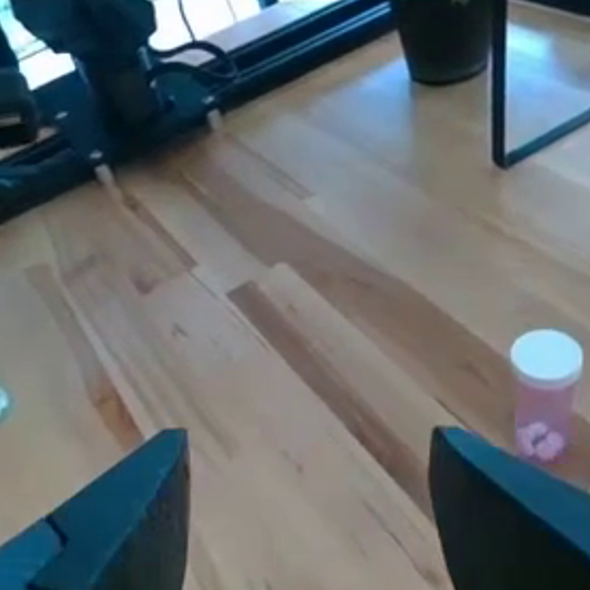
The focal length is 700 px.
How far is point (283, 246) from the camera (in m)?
0.46
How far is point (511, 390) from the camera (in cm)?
33.7
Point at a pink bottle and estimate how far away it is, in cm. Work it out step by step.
Position in the image: (548, 353)
Edge pixels: (516, 396), (573, 396)
Size in pixels = 573 - 516 = 57 px
True size ~ 2.1 cm
Distance from the camera = focal length * true size / size in pixels = 700 * 2.1 / 57 = 25.8 cm
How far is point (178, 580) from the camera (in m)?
0.09
